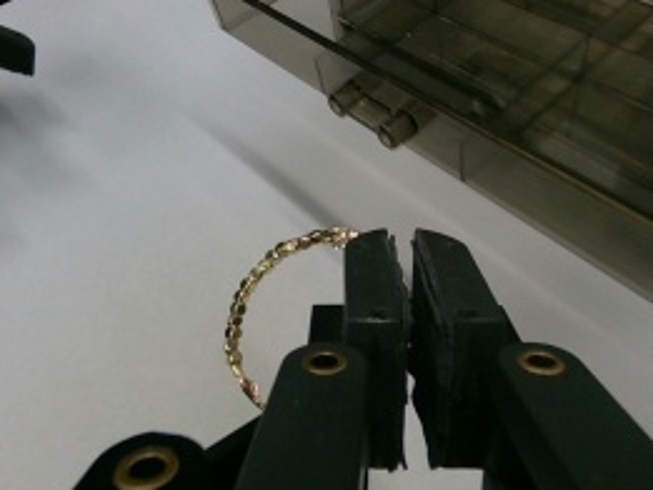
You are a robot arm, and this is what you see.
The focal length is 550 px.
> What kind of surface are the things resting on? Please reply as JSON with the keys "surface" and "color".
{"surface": "smooth, flat surface", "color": "white"}
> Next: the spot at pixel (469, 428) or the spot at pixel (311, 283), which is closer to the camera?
Closer: the spot at pixel (469, 428)
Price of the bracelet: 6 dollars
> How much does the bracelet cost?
The bracelet costs 6 dollars.
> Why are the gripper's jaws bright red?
The gripper's jaws aren't red; they are black.
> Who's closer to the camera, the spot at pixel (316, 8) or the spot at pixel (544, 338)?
The spot at pixel (544, 338) is nearer the lens.
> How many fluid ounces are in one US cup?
8 fluid ounces
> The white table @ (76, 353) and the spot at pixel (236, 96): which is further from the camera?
It would be the spot at pixel (236, 96).
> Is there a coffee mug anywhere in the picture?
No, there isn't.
